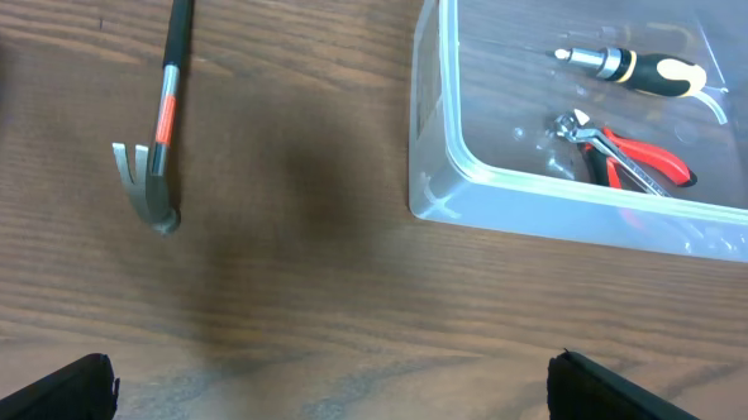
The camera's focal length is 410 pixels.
Q: What lateral direction in this image must the stubby yellow-and-black screwdriver seen at (662, 75) travel to become aligned with the gripper?
[1] right
[2] left
A: 2
Q: Does the gripper undershoot the stubby yellow-and-black screwdriver seen at (662, 75) with its fingertips when it advances 0.1 metres in its pointing direction?
[1] No
[2] Yes
A: 2
Q: Is the container seen at (499, 175) to be moved right or left in the image to line up with the gripper, which stays still?
[1] right
[2] left
A: 2
